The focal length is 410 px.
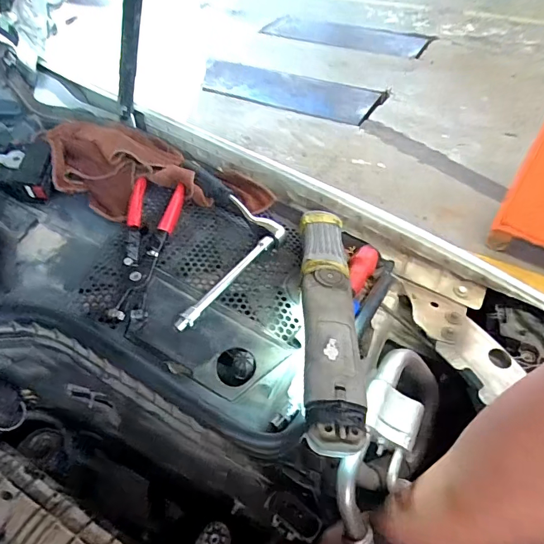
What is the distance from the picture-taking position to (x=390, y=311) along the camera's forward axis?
1.798 feet

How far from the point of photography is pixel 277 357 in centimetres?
42.4

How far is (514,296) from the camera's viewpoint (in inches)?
21.79

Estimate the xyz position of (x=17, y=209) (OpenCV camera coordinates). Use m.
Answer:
(-0.301, -0.074, 0.484)

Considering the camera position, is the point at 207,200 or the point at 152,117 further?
the point at 152,117

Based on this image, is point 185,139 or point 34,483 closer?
point 34,483

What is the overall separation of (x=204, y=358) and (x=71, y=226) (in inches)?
9.73

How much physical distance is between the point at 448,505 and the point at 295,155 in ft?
8.086

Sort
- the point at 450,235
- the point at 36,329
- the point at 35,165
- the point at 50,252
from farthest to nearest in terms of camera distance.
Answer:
1. the point at 450,235
2. the point at 35,165
3. the point at 50,252
4. the point at 36,329

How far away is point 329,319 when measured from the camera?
1.316ft

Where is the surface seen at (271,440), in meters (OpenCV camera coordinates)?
(0.000, 0.143, 0.348)

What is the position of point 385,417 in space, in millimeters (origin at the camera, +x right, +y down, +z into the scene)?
(114, 147, 415)

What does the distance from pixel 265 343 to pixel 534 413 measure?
0.791 ft

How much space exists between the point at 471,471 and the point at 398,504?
0.344 feet

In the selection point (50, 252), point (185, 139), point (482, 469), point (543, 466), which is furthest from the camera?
point (185, 139)

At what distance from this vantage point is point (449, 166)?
94.84 inches

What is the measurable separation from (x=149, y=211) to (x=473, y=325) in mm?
454

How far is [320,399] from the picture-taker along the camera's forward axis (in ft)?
1.119

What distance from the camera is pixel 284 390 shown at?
39.9 cm

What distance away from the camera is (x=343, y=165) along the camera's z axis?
91.01 inches

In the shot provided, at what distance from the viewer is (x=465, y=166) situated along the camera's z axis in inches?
96.43

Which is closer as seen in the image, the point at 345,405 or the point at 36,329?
the point at 345,405

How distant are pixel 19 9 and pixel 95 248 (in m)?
0.451
